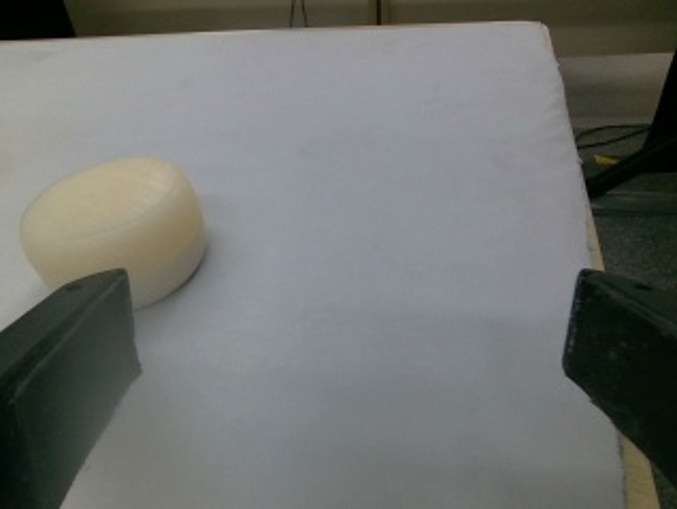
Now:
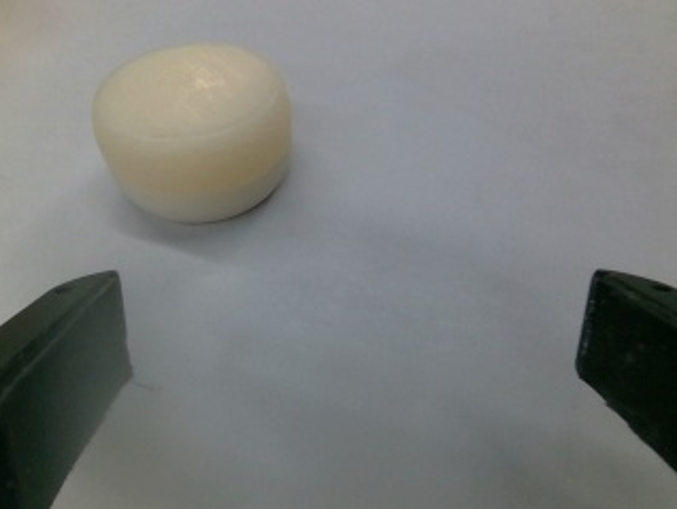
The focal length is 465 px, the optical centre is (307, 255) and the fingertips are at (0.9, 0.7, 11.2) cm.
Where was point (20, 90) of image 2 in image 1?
out of view
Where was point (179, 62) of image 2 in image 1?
[93, 178]
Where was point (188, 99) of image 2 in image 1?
[100, 204]
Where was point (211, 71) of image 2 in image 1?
[120, 179]
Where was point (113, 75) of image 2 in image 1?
[38, 197]
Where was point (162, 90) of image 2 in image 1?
[78, 201]
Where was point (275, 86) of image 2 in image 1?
[177, 181]
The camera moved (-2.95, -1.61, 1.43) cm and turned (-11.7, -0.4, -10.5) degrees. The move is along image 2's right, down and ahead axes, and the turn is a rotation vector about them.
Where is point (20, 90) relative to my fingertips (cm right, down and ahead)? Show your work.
Match in image 1: out of view, so can't triangulate
Depth ~ 21.3 cm
Right of the camera ~ -13.3 cm
Down from the camera ~ -7.6 cm
Offset = (right, down, depth) - fingertips = (-13.3, -7.6, 21.3) - (0.9, 0.7, 11.2) = (-14.2, -8.3, 10.1) cm
Would the fingertips close on that exact spot? no
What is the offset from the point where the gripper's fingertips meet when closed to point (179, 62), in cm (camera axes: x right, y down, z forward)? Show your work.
Match in image 1: (93, 178)
Lens distortion: small
Without the rotation = (93, 178) rotated by (11.7, 0.4, 10.5) degrees = (111, 35)
Disparity in x = 111 - 179 = -68 px
Pixels from centre = 111 - 307 = -196 px
Depth = (focal length * move right - pixels from centre * move ahead) / disparity = (465 * (-2.95) - (-196) * 1.43) / (-68) = (-1371.75 - (-280.28)) / (-68) = -1091.47 / (-68) = 16.1 cm
Right of the camera = (x - centre x) * depth / focal length = (179 - 307) * 16.1 / 465 = -4.4 cm
Down from the camera = (y - centre y) * depth / focal length = (62 - 255) * 16.1 / 465 = -6.7 cm
Offset = (right, down, depth) - fingertips = (-4.4, -6.7, 16.1) - (0.9, 0.7, 11.2) = (-5.3, -7.4, 4.9) cm
Would the fingertips close on that exact spot? no
